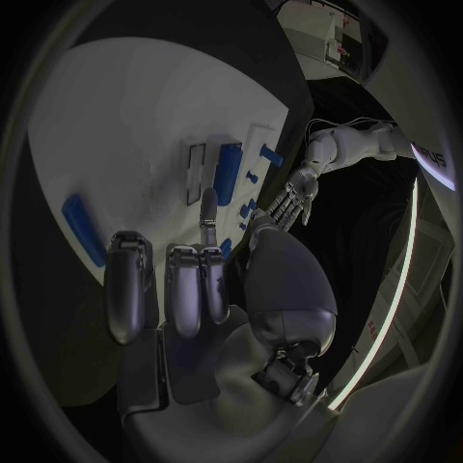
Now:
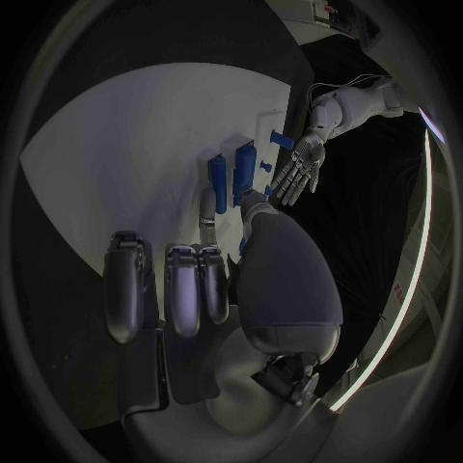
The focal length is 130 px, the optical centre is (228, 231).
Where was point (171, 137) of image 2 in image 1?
[157, 111]
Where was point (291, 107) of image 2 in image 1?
[286, 131]
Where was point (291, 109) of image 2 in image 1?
[286, 133]
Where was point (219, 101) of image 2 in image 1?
[214, 94]
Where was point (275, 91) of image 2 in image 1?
[272, 108]
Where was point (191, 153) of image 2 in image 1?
[175, 136]
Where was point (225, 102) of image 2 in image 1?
[219, 98]
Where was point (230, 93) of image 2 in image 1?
[226, 90]
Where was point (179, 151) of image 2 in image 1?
[163, 129]
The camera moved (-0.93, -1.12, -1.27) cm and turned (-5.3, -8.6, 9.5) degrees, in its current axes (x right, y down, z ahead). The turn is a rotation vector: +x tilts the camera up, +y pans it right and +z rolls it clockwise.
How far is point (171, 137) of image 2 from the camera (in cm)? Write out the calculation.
Same point in image 1: (157, 111)
Lens distortion: too large to triangulate
Depth by eye ≈ 9.0 cm
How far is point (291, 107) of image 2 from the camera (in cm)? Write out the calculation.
Same point in image 1: (286, 131)
Lens distortion: too large to triangulate
Depth by eye ≈ 30.2 cm
